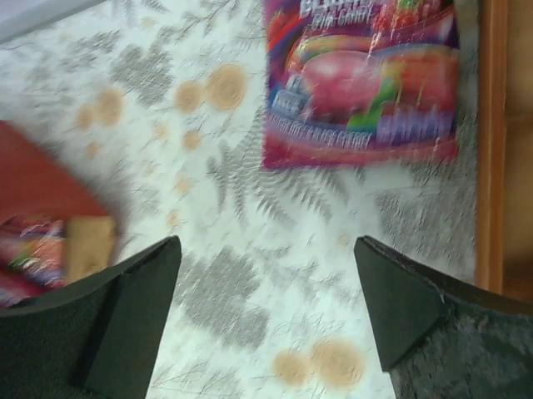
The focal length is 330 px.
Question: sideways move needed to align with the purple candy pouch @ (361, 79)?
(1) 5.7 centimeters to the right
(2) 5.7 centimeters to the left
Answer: 1

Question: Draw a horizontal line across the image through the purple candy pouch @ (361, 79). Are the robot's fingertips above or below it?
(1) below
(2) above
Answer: 1

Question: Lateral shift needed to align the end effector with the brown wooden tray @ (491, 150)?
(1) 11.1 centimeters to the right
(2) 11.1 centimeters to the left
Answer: 1

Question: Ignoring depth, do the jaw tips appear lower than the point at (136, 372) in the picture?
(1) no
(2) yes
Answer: 1

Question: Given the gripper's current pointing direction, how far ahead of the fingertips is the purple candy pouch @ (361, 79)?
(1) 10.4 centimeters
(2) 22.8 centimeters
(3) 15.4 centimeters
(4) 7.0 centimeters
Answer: 1

